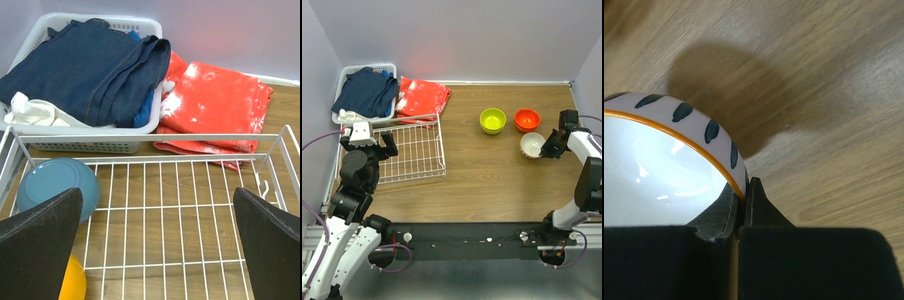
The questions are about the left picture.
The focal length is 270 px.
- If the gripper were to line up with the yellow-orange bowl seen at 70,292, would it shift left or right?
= left
